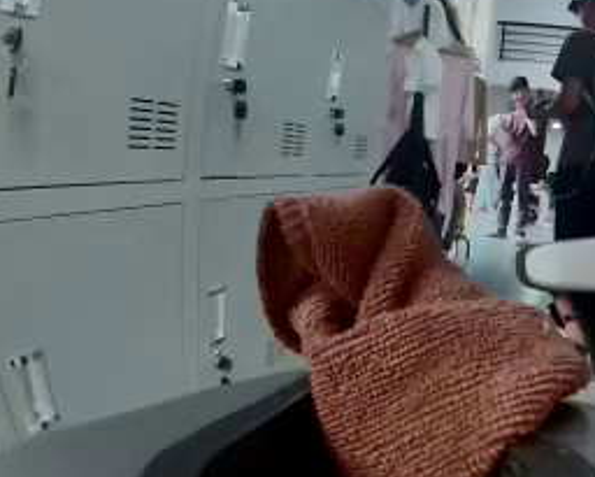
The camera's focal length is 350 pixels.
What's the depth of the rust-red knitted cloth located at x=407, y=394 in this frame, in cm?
The range from the camera to the rust-red knitted cloth located at x=407, y=394 is 8cm.

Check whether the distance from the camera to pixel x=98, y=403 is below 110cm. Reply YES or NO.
YES

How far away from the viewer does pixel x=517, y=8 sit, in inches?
In this image, the depth of pixel x=517, y=8 is roughly 193in.

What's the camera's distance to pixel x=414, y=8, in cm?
Pixel x=414, y=8 has a depth from the camera of 149cm.

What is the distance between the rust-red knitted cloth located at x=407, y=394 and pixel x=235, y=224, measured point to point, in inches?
The distance from the rust-red knitted cloth located at x=407, y=394 to pixel x=235, y=224 is 21in.

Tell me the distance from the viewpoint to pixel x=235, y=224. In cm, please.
The depth of pixel x=235, y=224 is 58cm.

